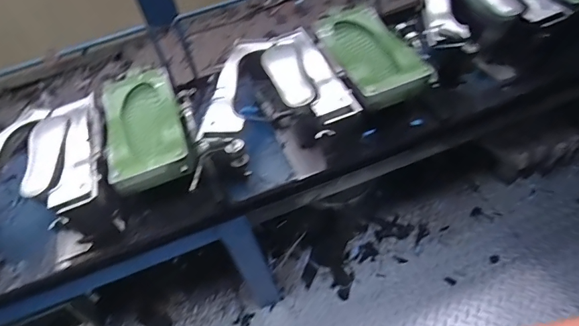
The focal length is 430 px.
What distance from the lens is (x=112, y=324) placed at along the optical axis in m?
1.66

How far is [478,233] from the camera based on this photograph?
1686mm

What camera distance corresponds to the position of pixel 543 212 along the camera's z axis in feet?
5.72

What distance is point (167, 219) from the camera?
1.08 m

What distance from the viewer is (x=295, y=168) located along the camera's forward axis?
44.42 inches

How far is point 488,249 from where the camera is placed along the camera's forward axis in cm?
162.5

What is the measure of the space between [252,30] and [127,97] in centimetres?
61.1

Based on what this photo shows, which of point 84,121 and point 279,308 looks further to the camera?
point 279,308

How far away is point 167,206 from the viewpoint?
105.5cm

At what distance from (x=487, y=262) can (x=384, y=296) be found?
15.81 inches

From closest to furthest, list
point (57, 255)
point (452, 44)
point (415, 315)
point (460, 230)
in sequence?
point (57, 255)
point (452, 44)
point (415, 315)
point (460, 230)

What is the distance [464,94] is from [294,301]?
925mm

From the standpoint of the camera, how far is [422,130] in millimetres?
1213

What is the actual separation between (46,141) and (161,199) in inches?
12.12

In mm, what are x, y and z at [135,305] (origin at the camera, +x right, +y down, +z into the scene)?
(-619, 571, 1756)

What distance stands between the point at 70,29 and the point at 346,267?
1.39 m

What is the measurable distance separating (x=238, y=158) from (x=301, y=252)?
80.0 cm

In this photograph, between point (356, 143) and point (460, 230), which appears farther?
point (460, 230)

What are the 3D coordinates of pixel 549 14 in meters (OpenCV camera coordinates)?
(0.720, -0.411, 1.179)

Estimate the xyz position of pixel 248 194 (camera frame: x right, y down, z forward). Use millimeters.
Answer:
(-99, 77, 1068)

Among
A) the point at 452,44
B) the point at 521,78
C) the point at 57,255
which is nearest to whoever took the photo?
the point at 57,255

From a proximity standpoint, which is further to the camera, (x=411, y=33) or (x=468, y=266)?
(x=468, y=266)

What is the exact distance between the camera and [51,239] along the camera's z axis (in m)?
1.07
